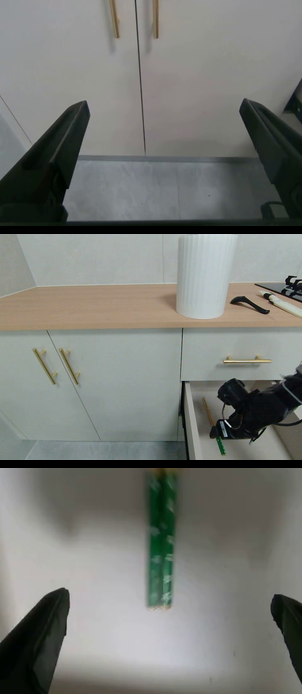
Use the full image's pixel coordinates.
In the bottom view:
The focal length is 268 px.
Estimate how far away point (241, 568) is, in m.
0.151
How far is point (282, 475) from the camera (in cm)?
12.8
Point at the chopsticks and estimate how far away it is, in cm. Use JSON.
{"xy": [162, 550], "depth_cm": 14.6}
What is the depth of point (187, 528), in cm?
14.1
